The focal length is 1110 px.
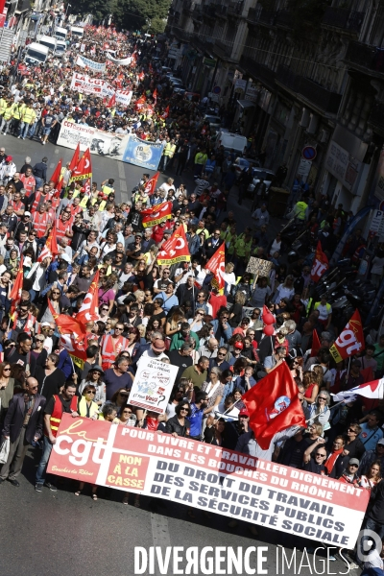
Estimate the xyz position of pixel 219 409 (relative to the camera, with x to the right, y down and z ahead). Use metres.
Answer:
(0.33, 1.48, 13.52)

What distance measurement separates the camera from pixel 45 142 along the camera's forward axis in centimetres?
4066

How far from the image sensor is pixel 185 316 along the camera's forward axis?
16.8 m

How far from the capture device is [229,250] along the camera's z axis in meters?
24.4

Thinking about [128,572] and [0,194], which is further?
[0,194]

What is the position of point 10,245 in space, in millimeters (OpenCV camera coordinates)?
(-2959, -695, 18094)

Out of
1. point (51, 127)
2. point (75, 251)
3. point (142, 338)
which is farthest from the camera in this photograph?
point (51, 127)

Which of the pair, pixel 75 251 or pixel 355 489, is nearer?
pixel 355 489

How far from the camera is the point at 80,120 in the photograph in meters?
42.3

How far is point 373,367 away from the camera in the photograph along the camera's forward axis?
55.7ft

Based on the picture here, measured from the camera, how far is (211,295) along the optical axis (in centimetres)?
1831

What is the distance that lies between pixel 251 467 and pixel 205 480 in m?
0.51

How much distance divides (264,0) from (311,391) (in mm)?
55776

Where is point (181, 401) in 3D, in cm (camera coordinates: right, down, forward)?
(-11, 128, 1251)

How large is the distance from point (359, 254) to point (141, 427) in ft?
52.0

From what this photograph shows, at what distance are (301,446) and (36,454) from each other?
3.17 meters

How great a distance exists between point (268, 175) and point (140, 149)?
500 cm

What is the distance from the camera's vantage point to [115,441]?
1198cm

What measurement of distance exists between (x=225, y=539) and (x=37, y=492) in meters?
2.11

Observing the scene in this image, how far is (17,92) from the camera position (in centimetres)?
4322

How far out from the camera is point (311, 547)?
12500mm

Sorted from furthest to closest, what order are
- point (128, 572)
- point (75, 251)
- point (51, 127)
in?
point (51, 127)
point (75, 251)
point (128, 572)

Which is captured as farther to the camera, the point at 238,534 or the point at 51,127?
the point at 51,127
